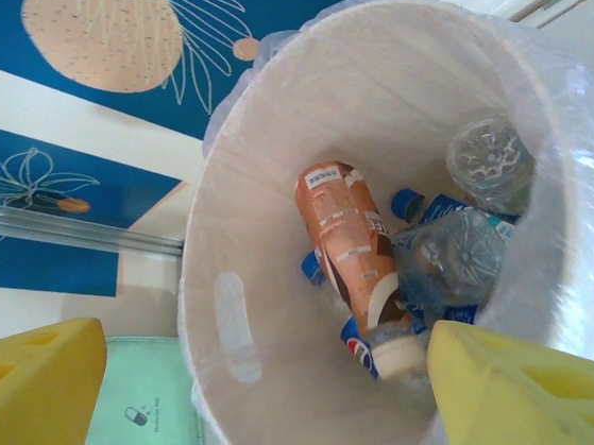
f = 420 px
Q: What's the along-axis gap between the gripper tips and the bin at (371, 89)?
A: 9.6 inches
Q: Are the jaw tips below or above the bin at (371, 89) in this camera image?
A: below
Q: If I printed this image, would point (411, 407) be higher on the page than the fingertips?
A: no
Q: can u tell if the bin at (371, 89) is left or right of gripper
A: right
